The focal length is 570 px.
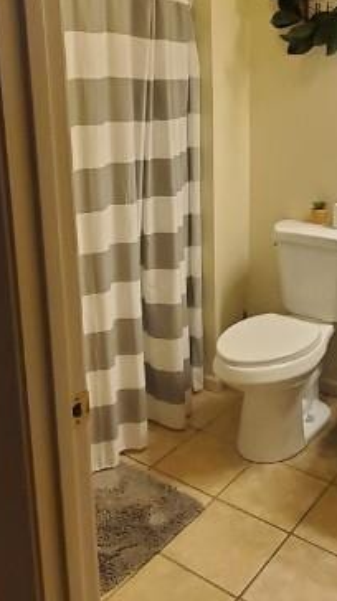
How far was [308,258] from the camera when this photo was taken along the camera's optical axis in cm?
223

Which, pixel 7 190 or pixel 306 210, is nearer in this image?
pixel 7 190

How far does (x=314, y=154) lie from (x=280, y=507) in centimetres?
134

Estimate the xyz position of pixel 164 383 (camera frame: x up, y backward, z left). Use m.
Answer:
(-0.32, -2.44, 0.01)

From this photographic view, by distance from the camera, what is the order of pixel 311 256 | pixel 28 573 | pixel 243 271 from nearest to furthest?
pixel 28 573, pixel 311 256, pixel 243 271

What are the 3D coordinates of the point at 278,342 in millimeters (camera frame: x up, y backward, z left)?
(-143, -2112, -406)

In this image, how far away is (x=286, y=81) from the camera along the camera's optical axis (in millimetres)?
2280

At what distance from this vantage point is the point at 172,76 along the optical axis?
2071 mm

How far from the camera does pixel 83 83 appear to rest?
180cm

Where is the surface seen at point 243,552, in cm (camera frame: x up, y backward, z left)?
(-74, -187, -24)

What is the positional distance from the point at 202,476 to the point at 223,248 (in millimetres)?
923

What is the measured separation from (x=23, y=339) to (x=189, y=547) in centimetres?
130

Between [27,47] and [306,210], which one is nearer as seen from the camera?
[27,47]

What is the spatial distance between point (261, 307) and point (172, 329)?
1.89 feet

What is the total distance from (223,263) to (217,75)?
0.82m

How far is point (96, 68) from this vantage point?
71.5 inches

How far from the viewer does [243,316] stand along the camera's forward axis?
2.78 metres

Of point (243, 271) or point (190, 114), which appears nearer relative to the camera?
point (190, 114)

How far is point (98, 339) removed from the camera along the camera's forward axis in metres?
2.13

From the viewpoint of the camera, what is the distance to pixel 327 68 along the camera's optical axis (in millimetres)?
2147

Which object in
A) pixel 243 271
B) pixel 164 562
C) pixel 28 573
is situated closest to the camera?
pixel 28 573

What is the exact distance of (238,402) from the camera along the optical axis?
2.62 m

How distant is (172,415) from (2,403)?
5.29 feet
